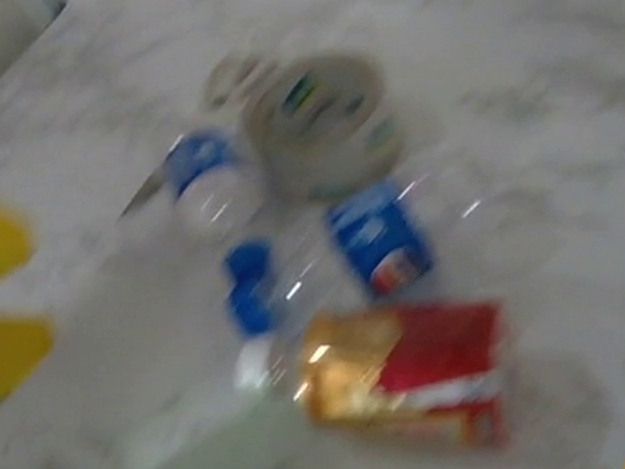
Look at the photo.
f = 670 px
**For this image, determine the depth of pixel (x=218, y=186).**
roughly 410 mm

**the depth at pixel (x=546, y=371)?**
roughly 323 mm

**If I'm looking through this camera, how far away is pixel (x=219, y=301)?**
roughly 424 mm

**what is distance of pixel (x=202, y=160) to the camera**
roughly 423 mm

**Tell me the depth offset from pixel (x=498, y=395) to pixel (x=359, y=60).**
roughly 174 mm

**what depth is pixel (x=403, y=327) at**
roughly 296 mm

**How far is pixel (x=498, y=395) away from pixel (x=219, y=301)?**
roughly 204 mm

